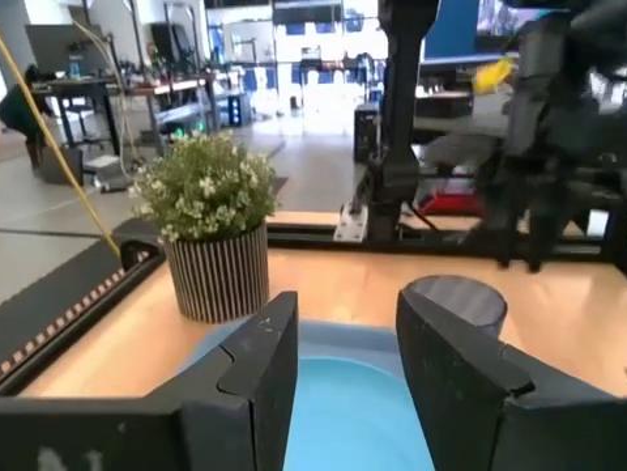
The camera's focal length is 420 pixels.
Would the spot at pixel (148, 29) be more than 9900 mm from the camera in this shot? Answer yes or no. no
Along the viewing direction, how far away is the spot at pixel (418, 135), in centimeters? 105.6 cm
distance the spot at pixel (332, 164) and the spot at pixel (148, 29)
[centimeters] 268.3 cm
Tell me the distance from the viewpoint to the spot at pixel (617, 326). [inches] 20.6 in
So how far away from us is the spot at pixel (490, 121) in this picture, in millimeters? 1028 mm
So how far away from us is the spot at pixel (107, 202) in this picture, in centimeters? 377.6 cm
